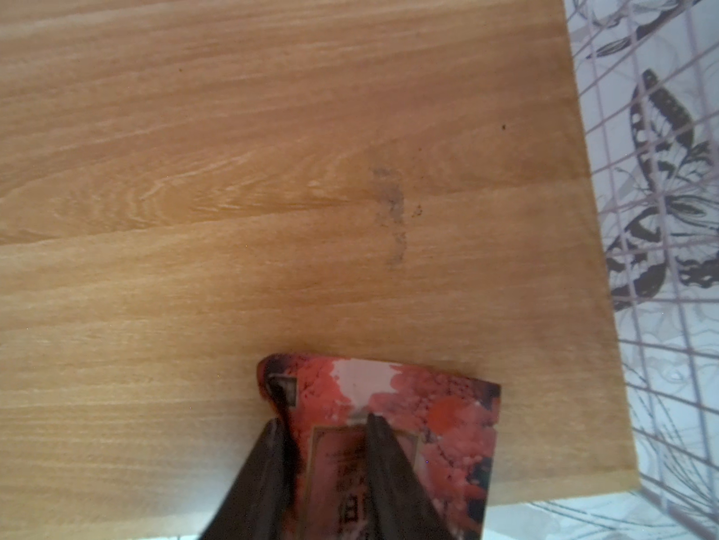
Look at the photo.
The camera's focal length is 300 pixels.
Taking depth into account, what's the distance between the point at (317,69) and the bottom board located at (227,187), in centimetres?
Roughly 5.2 cm in a straight line.
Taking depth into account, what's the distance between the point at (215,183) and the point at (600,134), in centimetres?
Roughly 14.6 cm in a straight line.
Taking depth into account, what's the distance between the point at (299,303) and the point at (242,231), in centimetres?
Roughly 3.0 cm in a straight line.
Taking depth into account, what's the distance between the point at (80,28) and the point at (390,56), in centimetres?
Roughly 11.6 cm in a straight line.
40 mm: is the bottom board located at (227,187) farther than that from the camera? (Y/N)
Y.
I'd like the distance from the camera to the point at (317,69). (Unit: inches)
The depth is 4.2 in.
